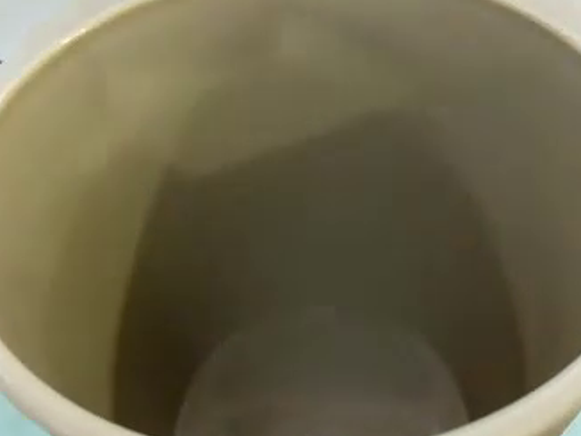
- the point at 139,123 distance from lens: 11.3 cm
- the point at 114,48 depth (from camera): 10.3 cm
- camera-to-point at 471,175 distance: 11.7 cm
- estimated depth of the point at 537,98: 9.8 cm
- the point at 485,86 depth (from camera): 10.6 cm
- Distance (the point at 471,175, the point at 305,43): 3.9 cm
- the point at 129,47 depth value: 10.5 cm
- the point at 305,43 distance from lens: 11.6 cm
